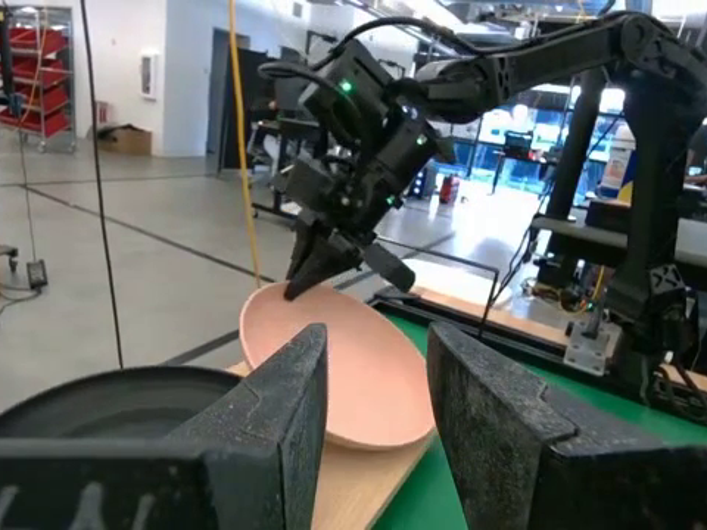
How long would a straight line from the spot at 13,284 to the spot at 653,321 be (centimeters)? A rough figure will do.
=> ~282 cm
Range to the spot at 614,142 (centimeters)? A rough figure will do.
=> It's 112 cm away.
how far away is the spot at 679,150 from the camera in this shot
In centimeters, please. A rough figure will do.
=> It's 53 cm away.
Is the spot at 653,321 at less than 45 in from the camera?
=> yes
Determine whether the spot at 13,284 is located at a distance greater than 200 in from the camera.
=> no
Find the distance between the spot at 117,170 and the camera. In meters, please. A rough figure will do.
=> It's 5.16 m away.
